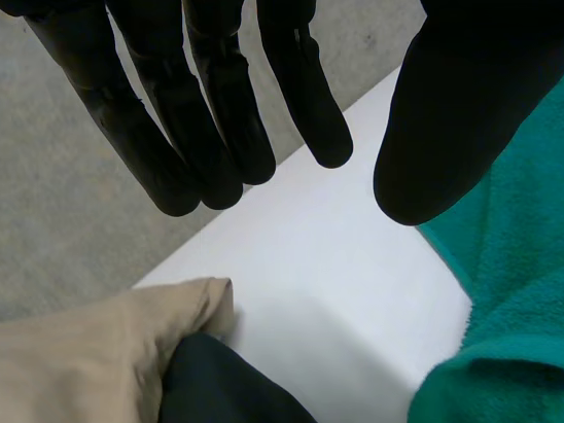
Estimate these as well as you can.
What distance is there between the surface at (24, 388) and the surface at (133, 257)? Roughly 456 mm
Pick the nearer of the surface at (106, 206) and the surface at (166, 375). The surface at (166, 375)
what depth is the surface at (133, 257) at Roughly 647 mm
